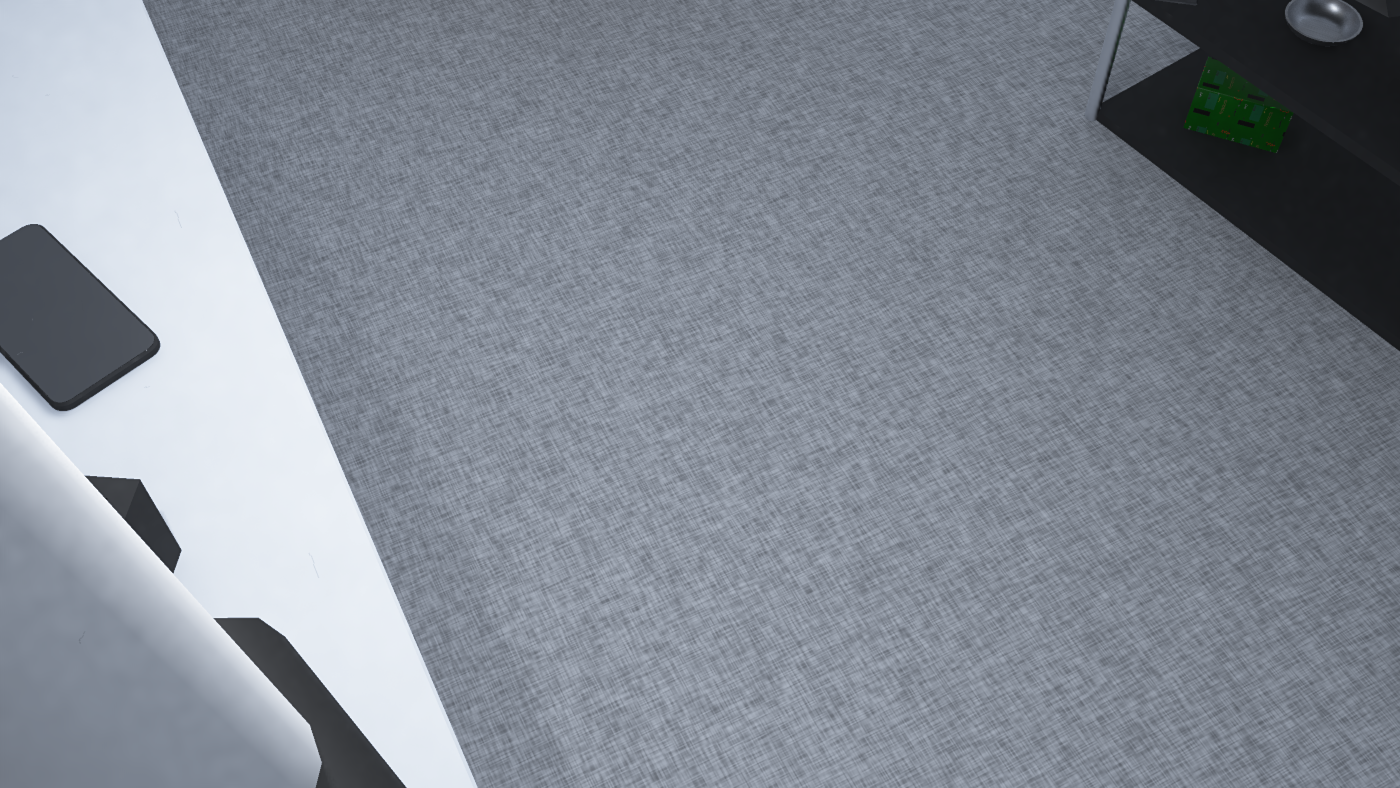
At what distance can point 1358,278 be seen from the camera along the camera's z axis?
1.750 meters

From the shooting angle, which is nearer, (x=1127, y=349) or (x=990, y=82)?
(x=1127, y=349)

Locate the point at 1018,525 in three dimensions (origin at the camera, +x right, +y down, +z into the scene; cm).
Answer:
(35.0, 14.4, 156.0)

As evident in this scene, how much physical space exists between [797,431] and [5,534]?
4.442 ft

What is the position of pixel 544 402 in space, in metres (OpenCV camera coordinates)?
(-0.183, 0.010, 1.669)

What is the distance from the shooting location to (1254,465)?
1604 millimetres

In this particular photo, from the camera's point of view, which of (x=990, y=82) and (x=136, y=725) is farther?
(x=990, y=82)

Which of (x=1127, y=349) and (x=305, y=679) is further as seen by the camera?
(x=1127, y=349)

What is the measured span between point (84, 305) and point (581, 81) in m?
1.163

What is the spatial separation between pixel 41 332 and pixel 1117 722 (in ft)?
3.436

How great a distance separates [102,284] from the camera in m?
0.950

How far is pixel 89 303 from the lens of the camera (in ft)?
3.082

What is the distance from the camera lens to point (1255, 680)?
144.5 cm

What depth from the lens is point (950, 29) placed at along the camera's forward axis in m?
2.070

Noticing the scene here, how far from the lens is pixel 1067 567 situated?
1.527m

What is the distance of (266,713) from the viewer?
45.4 cm

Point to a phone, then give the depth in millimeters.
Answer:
(64, 321), 930 millimeters

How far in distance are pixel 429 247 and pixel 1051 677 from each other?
3.048ft
